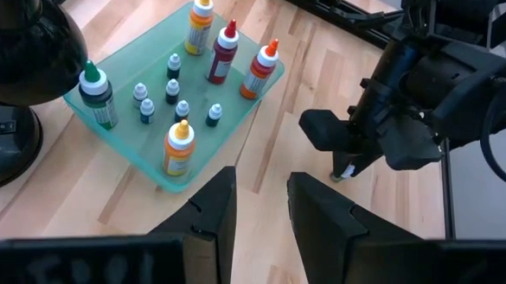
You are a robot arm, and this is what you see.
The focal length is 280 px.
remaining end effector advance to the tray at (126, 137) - 256 mm.
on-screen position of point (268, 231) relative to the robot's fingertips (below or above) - Below.
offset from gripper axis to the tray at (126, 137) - Left by 165 mm; down by 82 mm.
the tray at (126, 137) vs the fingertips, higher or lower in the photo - Higher.
